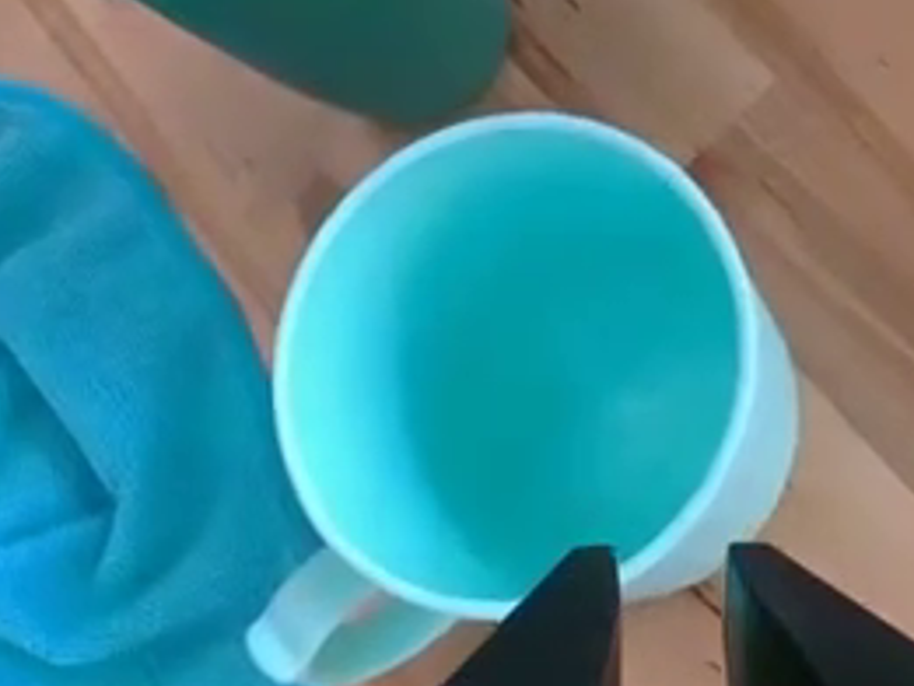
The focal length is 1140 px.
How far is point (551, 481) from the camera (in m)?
0.280
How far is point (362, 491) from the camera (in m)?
0.214
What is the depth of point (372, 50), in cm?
24.9
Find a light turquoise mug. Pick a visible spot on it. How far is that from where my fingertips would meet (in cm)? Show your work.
Where the fingertips would meet: at (682, 593), depth ≈ 10.9 cm
Light turquoise mug: at (534, 372), depth ≈ 27.6 cm
Ahead = object depth - fingertip depth = 27.6 - 10.9 = 16.7 cm
Right of the fingertips ≈ -2.0 cm
Down from the fingertips ≈ -2.5 cm
Distance = sqrt(ahead^2 + right^2 + down^2) = sqrt(16.7^2 + (-2.0)^2 + (-2.5)^2) = 17.0 cm
